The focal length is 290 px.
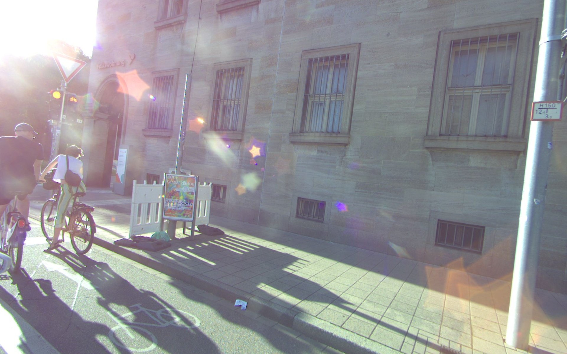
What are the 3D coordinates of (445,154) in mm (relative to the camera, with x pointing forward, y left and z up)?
(6023, -3319, 613)

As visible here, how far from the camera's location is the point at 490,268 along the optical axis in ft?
18.1

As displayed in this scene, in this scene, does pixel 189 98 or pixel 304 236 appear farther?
pixel 304 236

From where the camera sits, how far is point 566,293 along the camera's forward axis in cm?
495

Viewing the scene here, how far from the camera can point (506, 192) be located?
551cm

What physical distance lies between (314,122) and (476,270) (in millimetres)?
4955

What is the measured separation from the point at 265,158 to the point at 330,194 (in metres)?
2.23

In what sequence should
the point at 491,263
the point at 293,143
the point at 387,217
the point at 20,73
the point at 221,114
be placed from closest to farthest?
1. the point at 491,263
2. the point at 387,217
3. the point at 293,143
4. the point at 221,114
5. the point at 20,73

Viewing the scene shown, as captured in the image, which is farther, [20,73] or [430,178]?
[20,73]

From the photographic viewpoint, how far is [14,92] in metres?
31.7

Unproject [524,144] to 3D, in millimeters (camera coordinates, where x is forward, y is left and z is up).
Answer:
(5319, -4373, 714)

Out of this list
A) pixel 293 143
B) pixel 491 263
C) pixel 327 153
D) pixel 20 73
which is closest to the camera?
pixel 491 263

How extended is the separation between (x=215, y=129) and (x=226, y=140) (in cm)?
87

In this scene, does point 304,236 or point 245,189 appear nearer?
point 304,236

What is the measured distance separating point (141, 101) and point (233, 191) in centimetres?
608

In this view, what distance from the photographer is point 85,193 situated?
4.87 metres

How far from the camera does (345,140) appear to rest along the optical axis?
23.2 ft

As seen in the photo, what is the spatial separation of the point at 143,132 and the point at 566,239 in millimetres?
12391

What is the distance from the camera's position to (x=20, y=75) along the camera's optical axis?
3287 centimetres

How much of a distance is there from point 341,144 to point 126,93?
9841 mm

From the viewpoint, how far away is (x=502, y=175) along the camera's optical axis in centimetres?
553

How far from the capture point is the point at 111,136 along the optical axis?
14.5 m

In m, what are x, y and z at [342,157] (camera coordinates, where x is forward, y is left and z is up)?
(7.19, -1.41, 0.66)
